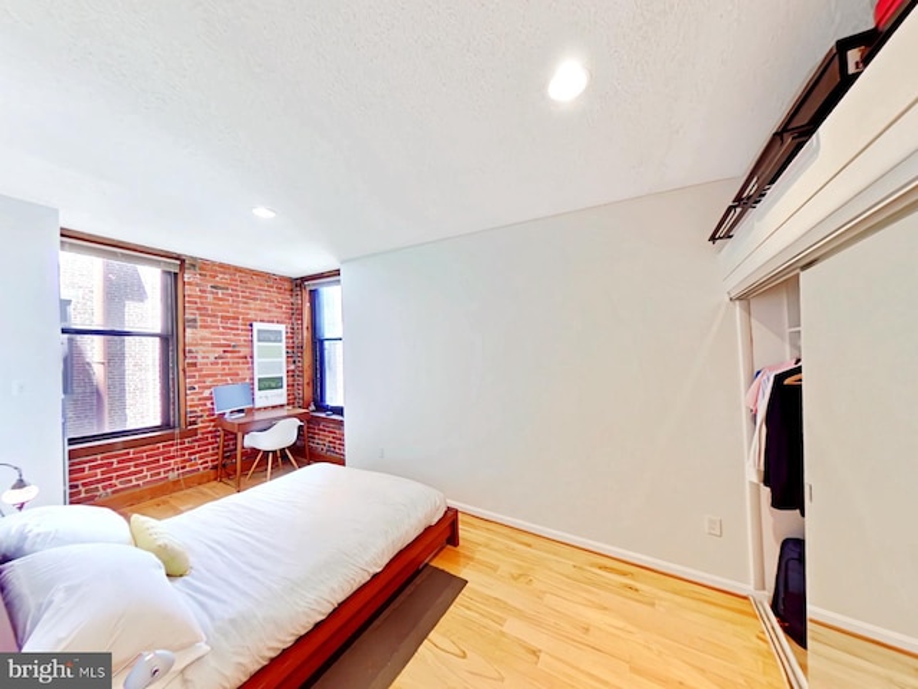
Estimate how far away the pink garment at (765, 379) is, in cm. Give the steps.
Endpoints: (798, 358), (751, 413)
True size ≈ 40.0 cm
Size in pixels = √((798 − 751)² + (413 − 358)²) = 72 px
Focal length ≈ 320 px
Depth = focal length × true size ÷ size in pixels = 320 × 40.0 ÷ 72 = 177.8 cm
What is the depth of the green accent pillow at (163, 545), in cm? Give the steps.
Endpoints: (130, 517), (189, 572)
True size ≈ 36.5 cm
Size in pixels = √((189 − 130)² + (572 − 517)²) = 81 px
Depth = focal length × true size ÷ size in pixels = 320 × 36.5 ÷ 81 = 144.2 cm
